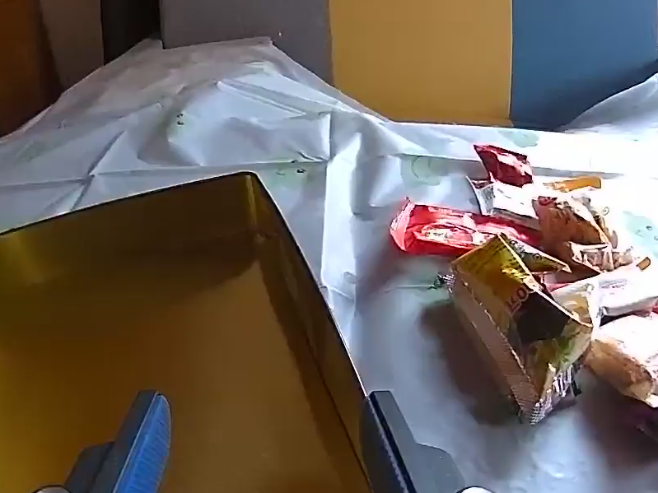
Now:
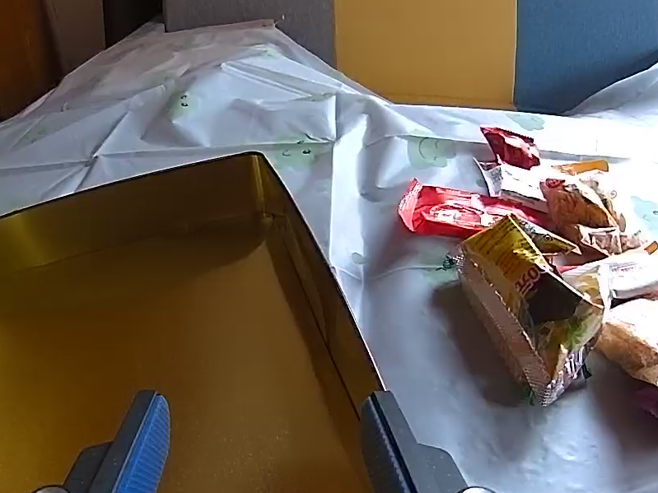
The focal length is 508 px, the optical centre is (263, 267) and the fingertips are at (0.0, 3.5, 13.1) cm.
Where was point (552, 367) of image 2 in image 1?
[540, 386]
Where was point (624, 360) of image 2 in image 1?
[614, 377]
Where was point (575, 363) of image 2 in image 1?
[563, 381]
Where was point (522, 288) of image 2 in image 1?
[511, 308]
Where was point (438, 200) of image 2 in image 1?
[430, 219]
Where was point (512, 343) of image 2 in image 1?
[501, 362]
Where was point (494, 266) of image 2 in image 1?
[483, 285]
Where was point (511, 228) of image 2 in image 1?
[501, 248]
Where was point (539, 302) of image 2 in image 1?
[528, 322]
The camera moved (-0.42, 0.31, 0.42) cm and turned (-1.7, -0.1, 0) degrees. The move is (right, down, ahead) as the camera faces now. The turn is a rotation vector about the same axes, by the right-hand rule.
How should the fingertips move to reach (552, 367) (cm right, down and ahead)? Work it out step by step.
Same point in image 1: (540, 386)
Lens distortion: too large to triangulate
Estimated depth ≈ 20.5 cm
Right of the camera ≈ 13.4 cm
Down from the camera ≈ 4.6 cm
From the fingertips = (right, down, depth) − fingertips = (13.4, 4.6, 20.5) − (0.0, 3.5, 13.1) = (13.4, 1.1, 7.4) cm
Between the fingers? no
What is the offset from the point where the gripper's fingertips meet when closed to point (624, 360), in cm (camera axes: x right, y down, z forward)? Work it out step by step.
Same point in image 1: (614, 377)
Lens distortion: too large to triangulate
Estimated depth ≈ 21.8 cm
Right of the camera ≈ 19.3 cm
Down from the camera ≈ 5.0 cm
From the fingertips = (right, down, depth) − fingertips = (19.3, 5.0, 21.8) − (0.0, 3.5, 13.1) = (19.3, 1.5, 8.7) cm
Between the fingers? no
